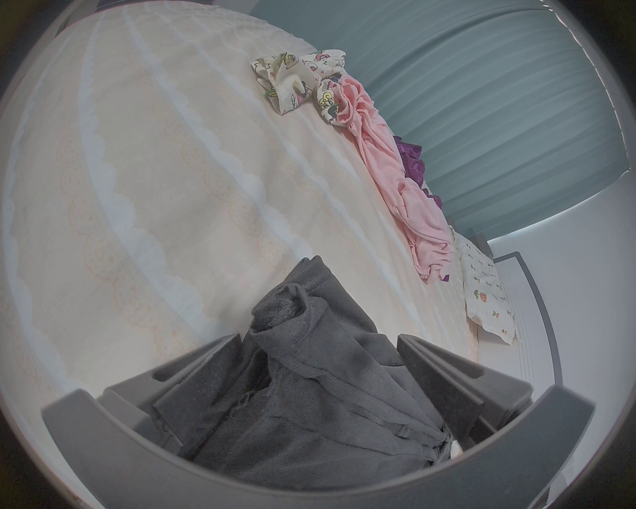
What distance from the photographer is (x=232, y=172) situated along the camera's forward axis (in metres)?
0.11

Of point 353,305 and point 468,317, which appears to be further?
point 468,317

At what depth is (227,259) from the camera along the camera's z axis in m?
0.09

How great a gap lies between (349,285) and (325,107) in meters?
0.27

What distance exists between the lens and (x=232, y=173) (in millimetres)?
108

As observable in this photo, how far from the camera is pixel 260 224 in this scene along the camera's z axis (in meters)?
0.11

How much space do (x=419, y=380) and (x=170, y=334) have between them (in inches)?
4.80

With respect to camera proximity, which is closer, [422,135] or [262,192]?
[262,192]

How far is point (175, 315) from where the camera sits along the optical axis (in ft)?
0.21

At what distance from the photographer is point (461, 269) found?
2.378ft

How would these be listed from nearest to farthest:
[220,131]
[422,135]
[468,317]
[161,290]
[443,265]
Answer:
[161,290] → [220,131] → [443,265] → [468,317] → [422,135]

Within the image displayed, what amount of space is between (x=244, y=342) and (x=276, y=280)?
4.2cm

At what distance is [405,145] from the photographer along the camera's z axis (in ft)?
1.12

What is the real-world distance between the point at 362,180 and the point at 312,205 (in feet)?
0.43

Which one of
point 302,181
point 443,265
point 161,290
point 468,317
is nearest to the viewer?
point 161,290

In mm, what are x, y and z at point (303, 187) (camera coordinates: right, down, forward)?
(-13, -62, 152)

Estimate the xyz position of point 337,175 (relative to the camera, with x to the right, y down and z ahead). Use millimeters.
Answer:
(25, -97, 198)

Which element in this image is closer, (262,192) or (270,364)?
(270,364)

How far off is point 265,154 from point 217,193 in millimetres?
63

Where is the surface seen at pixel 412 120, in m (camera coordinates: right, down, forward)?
(0.703, -0.998, 0.969)

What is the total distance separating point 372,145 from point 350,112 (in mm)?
75

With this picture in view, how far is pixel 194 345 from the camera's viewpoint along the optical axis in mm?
66

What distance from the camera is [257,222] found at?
111 millimetres
